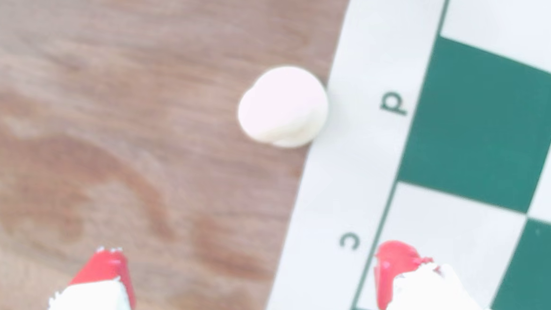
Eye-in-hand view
Estimate depth: the point at (352, 130). 13.9 cm.
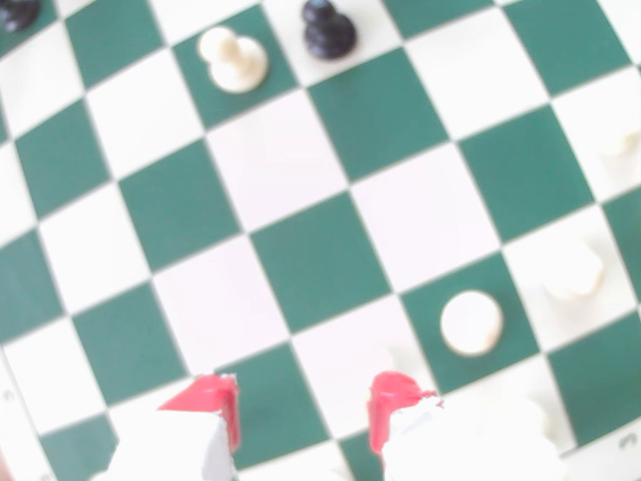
Estimate depth: the point at (72, 441). 22.8 cm.
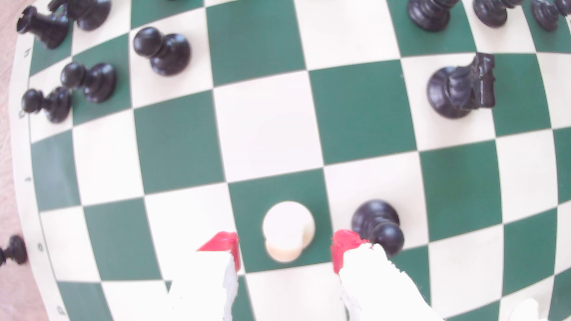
Estimate depth: the point at (62, 24). 13.4 cm.
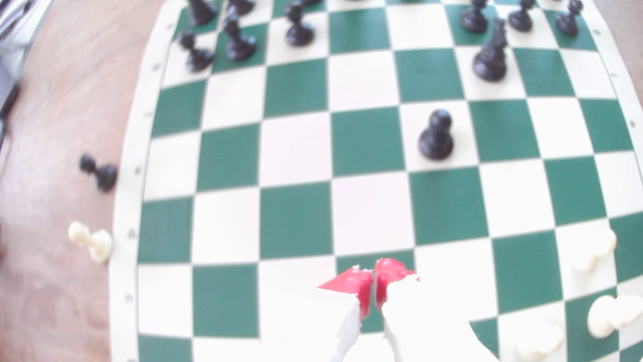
Estimate depth: the point at (194, 269). 19.8 cm.
